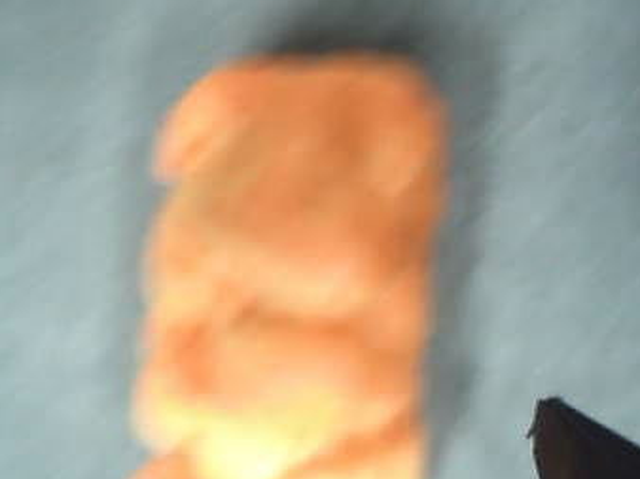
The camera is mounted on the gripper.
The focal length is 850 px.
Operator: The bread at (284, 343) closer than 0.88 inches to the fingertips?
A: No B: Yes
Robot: A
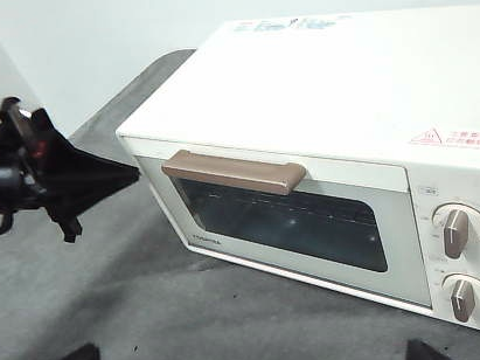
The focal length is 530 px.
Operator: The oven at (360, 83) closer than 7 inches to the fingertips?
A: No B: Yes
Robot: A
